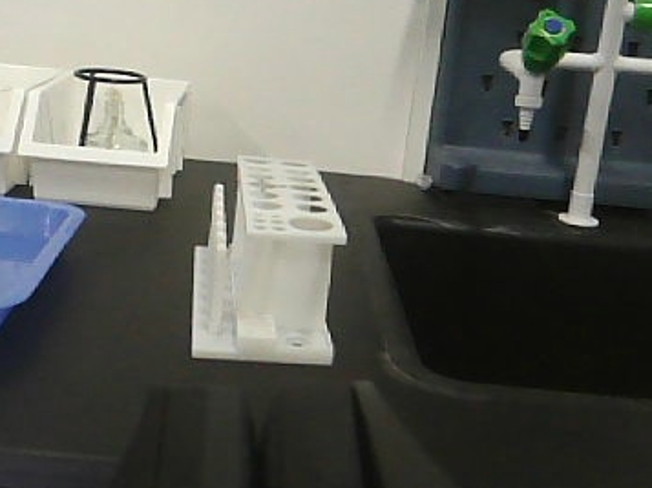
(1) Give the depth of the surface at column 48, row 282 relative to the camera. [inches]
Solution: 28.4
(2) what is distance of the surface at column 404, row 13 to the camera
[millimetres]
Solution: 1158
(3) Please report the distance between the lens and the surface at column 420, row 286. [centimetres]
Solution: 102.9
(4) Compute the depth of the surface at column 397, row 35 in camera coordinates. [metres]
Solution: 1.166
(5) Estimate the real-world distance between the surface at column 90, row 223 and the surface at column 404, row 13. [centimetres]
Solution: 51.3
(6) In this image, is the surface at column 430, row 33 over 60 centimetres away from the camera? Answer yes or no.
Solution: yes
